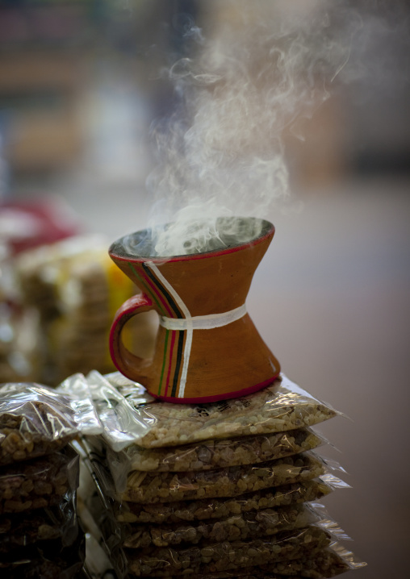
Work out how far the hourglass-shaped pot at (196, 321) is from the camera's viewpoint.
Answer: approximately 20.8 inches
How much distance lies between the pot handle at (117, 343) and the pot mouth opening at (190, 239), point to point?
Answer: approximately 3.1 inches
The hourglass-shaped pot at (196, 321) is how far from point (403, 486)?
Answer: approximately 9.8 inches
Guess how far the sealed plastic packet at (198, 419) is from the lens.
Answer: approximately 20.1 inches
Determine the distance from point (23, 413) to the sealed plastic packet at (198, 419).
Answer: approximately 3.9 inches
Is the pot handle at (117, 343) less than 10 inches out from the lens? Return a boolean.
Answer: false
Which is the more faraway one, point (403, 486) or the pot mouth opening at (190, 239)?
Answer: point (403, 486)
